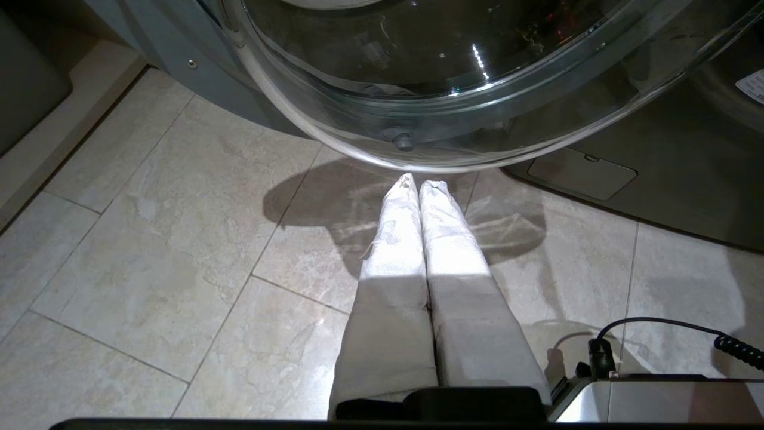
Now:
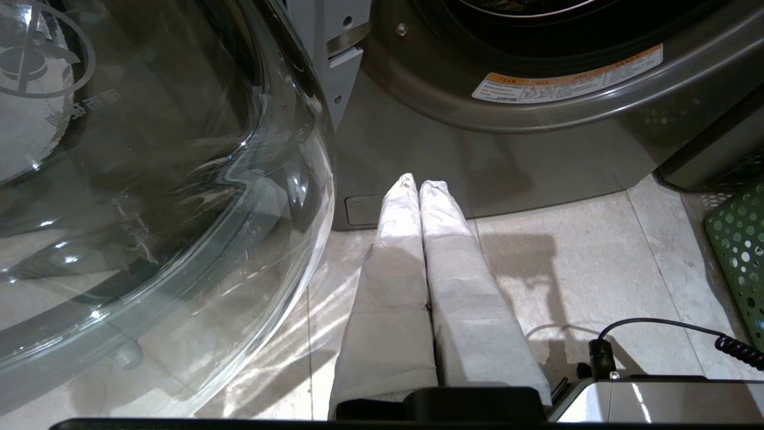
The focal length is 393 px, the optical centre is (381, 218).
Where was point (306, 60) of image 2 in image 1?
out of view
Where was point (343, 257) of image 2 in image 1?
[506, 198]
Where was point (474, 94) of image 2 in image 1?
[738, 83]
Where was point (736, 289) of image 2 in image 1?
out of view
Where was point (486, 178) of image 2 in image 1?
[687, 179]
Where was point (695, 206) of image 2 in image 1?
out of view
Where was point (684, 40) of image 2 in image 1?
out of view
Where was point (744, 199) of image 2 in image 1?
out of view
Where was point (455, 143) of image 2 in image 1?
[691, 128]
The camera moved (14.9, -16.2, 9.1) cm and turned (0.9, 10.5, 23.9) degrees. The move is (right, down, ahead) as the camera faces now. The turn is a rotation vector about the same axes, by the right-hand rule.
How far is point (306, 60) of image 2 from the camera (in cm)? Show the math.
Match in image 1: out of view, so can't triangulate
Depth ≈ 26.5 cm
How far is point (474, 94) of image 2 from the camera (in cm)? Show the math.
Match in image 1: (738, 83)
Lens distortion: small
With the camera's turn undone = (738, 83) rotated by (-0.9, -10.5, -23.9) degrees = (555, 2)
Shift in y = 2 - 94 = -92 px
Pixels from centre = 2 - 218 = -216 px
Depth = (focal length · move down - pixels from centre · move ahead) / shift = (393 · (-16.2) - (-216) · 9.1) / (-92) = (-6366.6 - (-1965.6)) / (-92) = -4401 / (-92) = 47.8 cm
